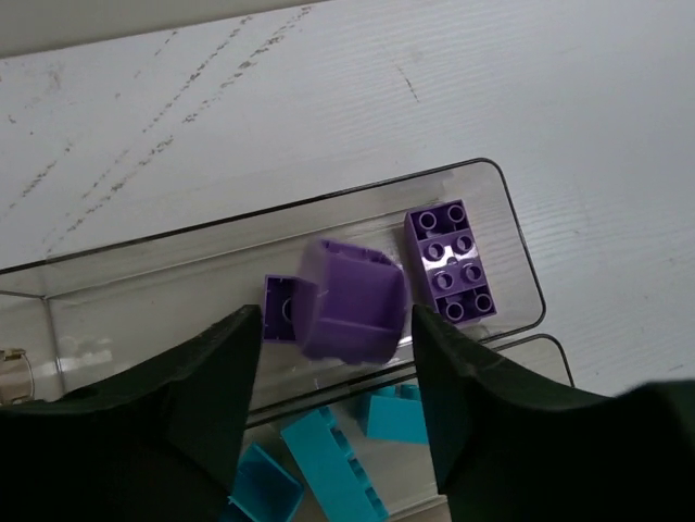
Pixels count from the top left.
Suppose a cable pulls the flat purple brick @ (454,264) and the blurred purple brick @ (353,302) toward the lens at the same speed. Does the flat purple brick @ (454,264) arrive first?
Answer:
no
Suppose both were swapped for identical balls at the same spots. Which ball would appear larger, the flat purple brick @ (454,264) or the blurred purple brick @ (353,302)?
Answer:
the blurred purple brick
